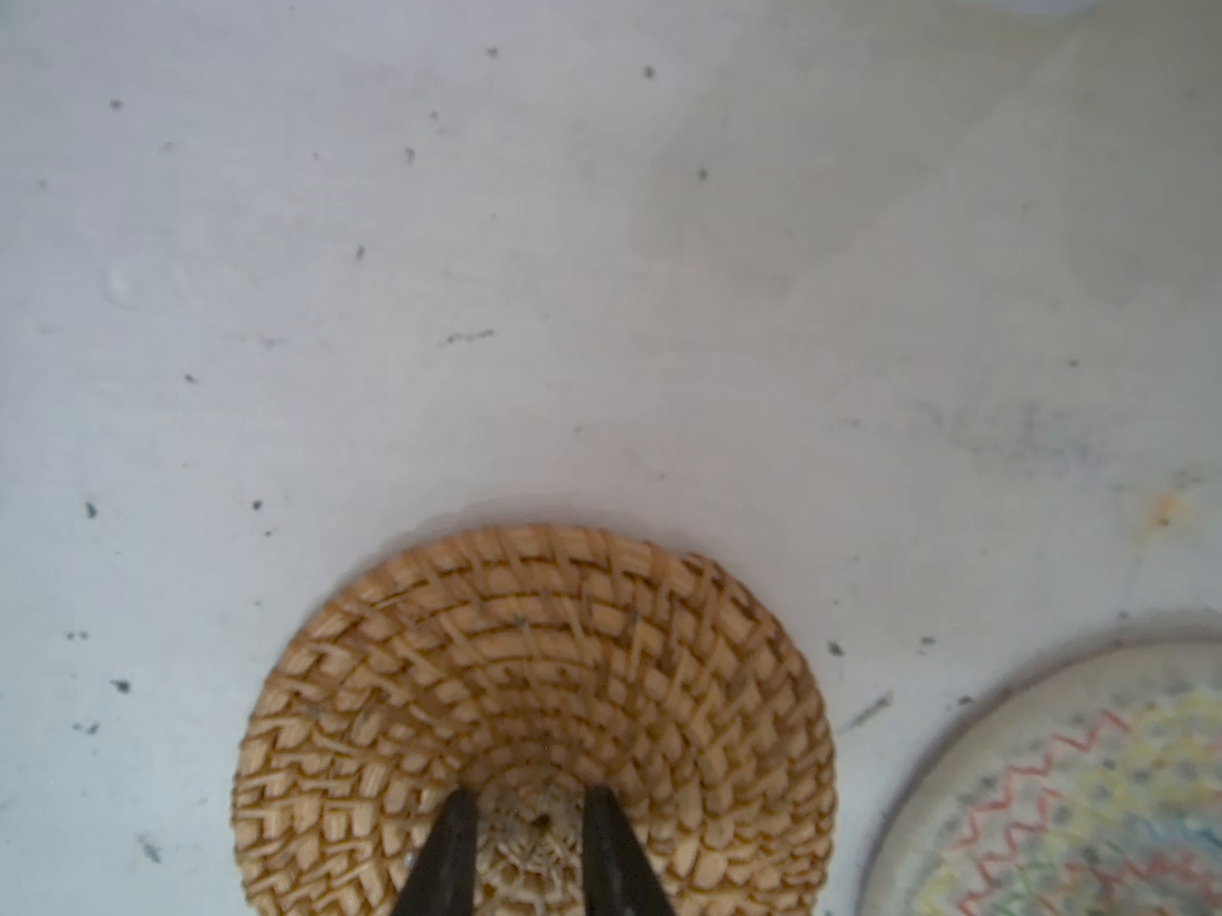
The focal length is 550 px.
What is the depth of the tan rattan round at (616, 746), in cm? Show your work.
Physical size ≈ 10.2 cm
Opposite edges: (242, 746), (831, 746)
Size in the image = 831 − 242 = 589 px
Distance = focal length × physical size ÷ size in the image = 550 × 10.2 ÷ 589 = 9.5 cm
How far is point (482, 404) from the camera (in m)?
0.086
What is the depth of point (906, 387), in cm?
8.8
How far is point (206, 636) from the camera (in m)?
0.091
